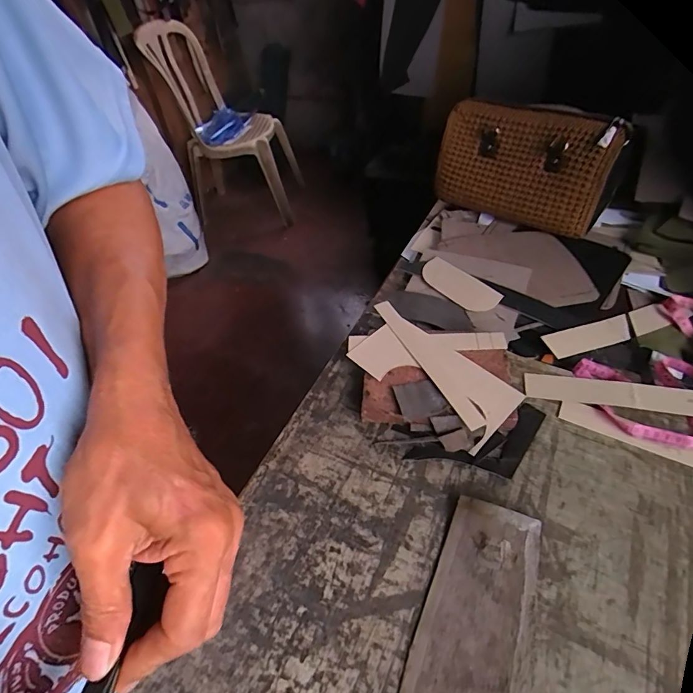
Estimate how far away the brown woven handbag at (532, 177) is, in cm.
72.7
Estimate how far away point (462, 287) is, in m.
0.66
